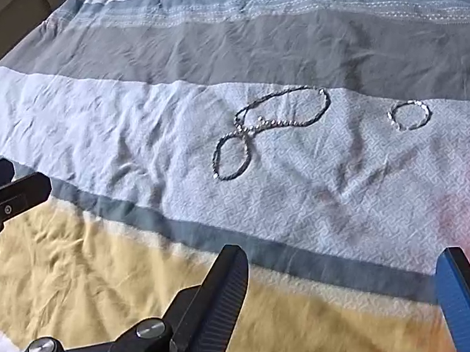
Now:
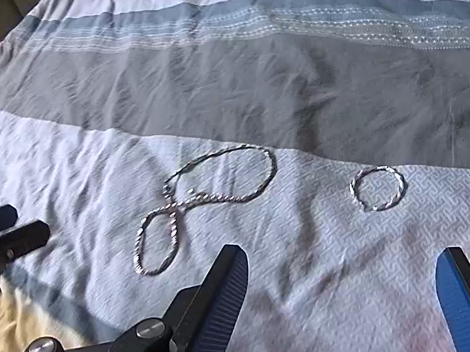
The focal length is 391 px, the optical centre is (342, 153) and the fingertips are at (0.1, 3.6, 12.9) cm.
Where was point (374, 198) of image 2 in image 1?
[407, 122]
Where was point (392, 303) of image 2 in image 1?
[425, 190]
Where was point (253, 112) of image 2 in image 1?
[308, 64]
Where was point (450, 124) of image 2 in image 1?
[462, 73]
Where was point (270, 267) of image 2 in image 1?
[329, 167]
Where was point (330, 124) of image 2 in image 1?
[370, 72]
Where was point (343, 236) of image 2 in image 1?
[385, 146]
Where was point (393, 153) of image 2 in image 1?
[419, 92]
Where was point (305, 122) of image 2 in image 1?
[350, 70]
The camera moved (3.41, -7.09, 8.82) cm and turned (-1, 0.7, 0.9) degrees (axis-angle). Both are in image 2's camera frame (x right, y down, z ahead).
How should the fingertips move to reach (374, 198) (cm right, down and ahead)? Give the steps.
In image 1: (407, 122)
Lens distortion: small
Corrected for the turn = (407, 122) rotated by (1, -0.7, -0.9) degrees = (402, 114)
Shift in y = 114 − 198 = -84 px
Pixels from centre = 114 − 153 = -39 px
Depth = (focal length × move down − pixels from centre × move ahead) / shift = (391 × (-7.09) − (-39) × 8.82) / (-84) = (-2772.19 − (-343.98)) / (-84) = -2428.21 / (-84) = 28.9 cm
Right of the camera = (x − centre x) × depth / focal length = (374 − 342) × 28.9 / 391 = 2.4 cm
Down from the camera = (y − centre y) × depth / focal length = (198 − 153) × 28.9 / 391 = 3.3 cm
From the fingertips = (right, down, depth) − fingertips = (2.4, 3.3, 28.9) − (0.1, 3.6, 12.9) = (2.3, -0.3, 16.0) cm
Between the fingers? no
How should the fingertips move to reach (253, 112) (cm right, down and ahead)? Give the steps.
In image 1: (308, 64)
Lens distortion: small
Corrected for the turn = (308, 64) rotated by (1, -0.7, -0.9) degrees = (302, 57)
Shift in y = 57 − 112 = -55 px
Pixels from centre = 57 − 153 = -96 px
Depth = (focal length × move down − pixels from centre × move ahead) / shift = (391 × (-7.09) − (-96) × 8.82) / (-55) = (-2772.19 − (-846.72)) / (-55) = -1925.47 / (-55) = 35.0 cm
Right of the camera ≈ -8.1 cm
Down from the camera ≈ -3.7 cm
From the fingertips = (right, down, depth) − fingertips = (-8.1, -3.7, 35.0) − (0.1, 3.6, 12.9) = (-8.2, -7.3, 22.1) cm
Between the fingers? no
